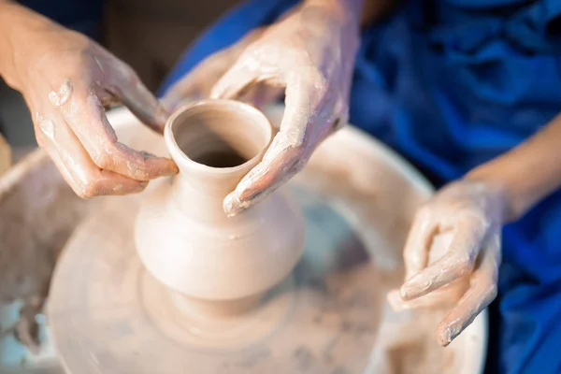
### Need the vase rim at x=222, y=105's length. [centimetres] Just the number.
6.6

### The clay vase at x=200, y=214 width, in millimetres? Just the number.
101

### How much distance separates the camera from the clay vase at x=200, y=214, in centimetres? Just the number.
53.5

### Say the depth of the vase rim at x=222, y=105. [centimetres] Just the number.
53.5

